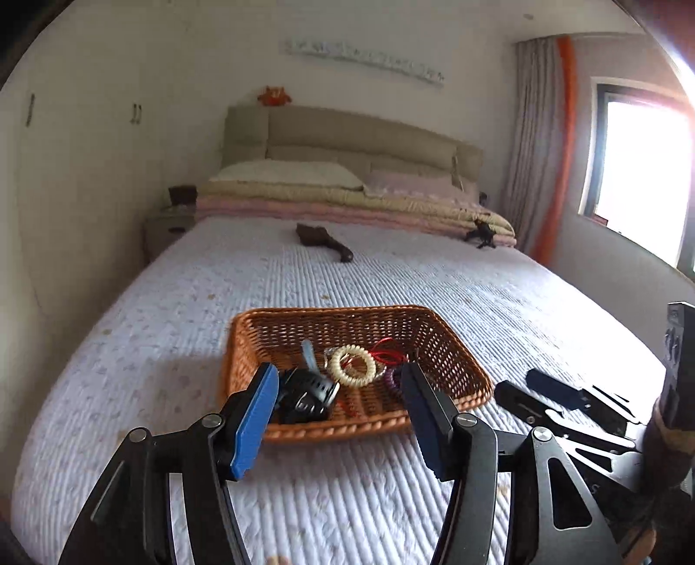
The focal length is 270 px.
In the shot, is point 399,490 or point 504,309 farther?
point 504,309

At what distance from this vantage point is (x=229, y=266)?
0.595 m

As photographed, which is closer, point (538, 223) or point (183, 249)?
point (183, 249)

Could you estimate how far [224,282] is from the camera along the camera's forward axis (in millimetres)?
522

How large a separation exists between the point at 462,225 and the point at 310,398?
1344 millimetres

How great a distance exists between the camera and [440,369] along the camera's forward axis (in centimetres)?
33.9

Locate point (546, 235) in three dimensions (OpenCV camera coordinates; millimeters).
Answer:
(1580, -483, 1594)

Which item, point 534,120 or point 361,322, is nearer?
point 361,322

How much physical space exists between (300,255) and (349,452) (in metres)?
0.559

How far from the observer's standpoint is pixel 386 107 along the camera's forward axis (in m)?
1.529

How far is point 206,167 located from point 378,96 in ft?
4.242

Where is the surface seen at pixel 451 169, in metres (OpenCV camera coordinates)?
(0.803, -0.943, 1.696)

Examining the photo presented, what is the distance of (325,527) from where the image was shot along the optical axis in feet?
0.550

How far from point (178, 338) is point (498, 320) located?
0.639 metres

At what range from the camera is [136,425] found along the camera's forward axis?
8.17 inches

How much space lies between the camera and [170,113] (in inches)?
49.61

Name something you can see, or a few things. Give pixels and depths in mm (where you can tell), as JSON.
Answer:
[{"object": "folded quilts", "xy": [347, 200], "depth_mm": 1142}, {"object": "light blue clip", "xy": [309, 353], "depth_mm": 336}, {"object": "cream coil bracelet", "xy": [352, 365]}, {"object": "window", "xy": [643, 183]}, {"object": "black watch", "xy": [306, 393], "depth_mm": 223}, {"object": "red cord", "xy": [387, 352]}]

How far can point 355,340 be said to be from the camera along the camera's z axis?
375mm
